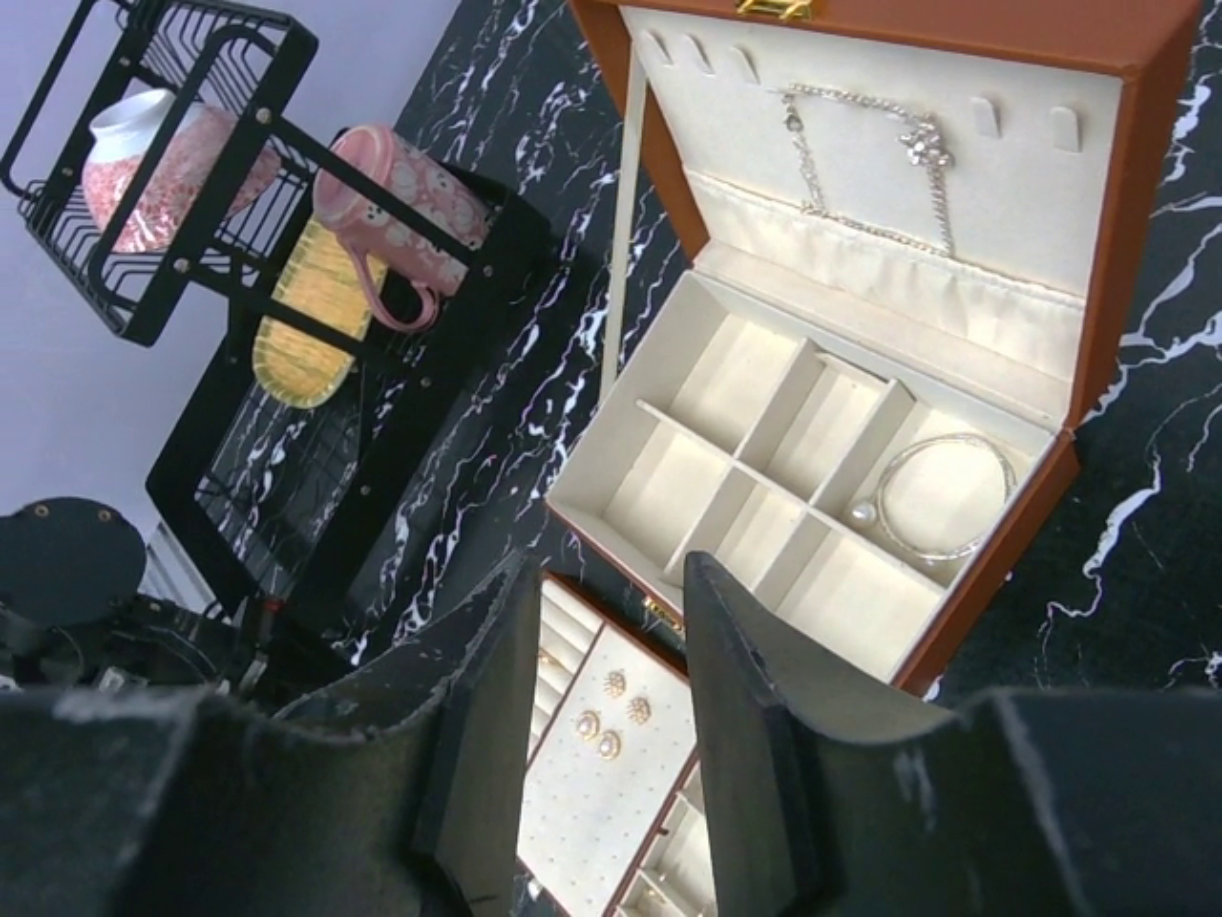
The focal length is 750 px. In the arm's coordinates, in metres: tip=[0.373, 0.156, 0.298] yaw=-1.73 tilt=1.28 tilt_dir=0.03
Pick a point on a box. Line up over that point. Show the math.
Box: pixel (905, 190)
Going straight down, the gripper lands at: (918, 670)
Offset right in the image ~ 0.050 m
Offset up in the image ~ 0.171 m
Image right, in the arm's axes = (cos(yaw), sin(yaw)) = (cos(-1.73), sin(-1.73)) = (-0.159, -0.987)
Image up, in the arm's axes = (-sin(yaw), cos(yaw)) = (0.987, -0.159)
Move = offset right * image right + offset up * image up = 0.050 * (-0.159, -0.987) + 0.171 * (0.987, -0.159) = (0.161, -0.077) m
Target = tip + move = (0.373, 0.156) + (0.161, -0.077) = (0.534, 0.079) m
Distance to move = sqrt(0.161**2 + (-0.077)**2) = 0.178 m
Lined up before moving (within 0.02 m)? 0.178 >= 0.02, so no
